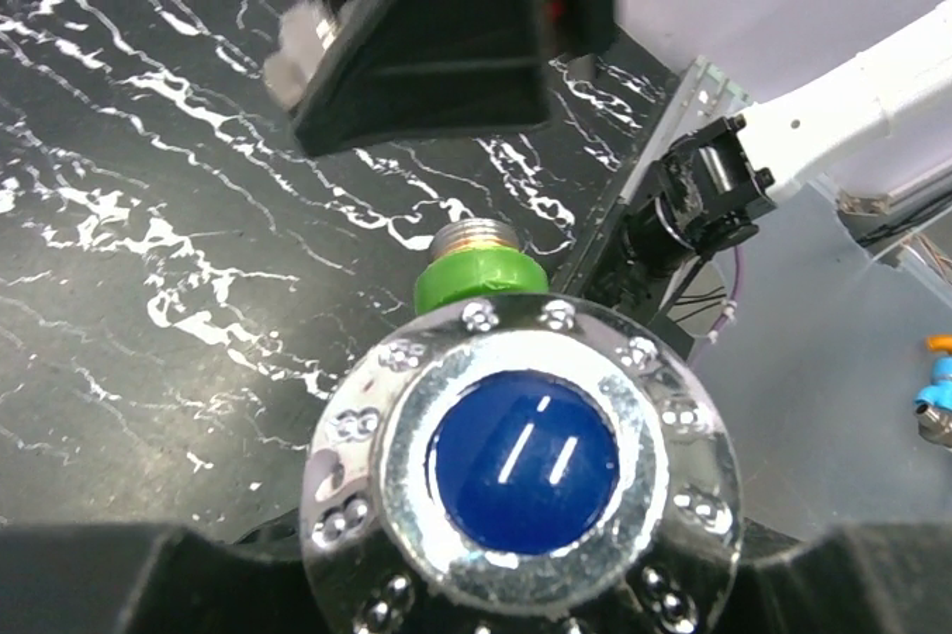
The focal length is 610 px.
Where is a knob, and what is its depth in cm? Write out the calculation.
Pixel: (522, 520)
Edges: (304, 484), (738, 484)
Span in the image = 738 - 304 = 434 px
True span ≈ 4.9 cm
Depth = focal length × true span / span in the image = 610 × 4.9 / 434 = 6.9 cm
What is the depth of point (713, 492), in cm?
6.6
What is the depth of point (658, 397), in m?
0.072
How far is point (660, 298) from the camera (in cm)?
54.8
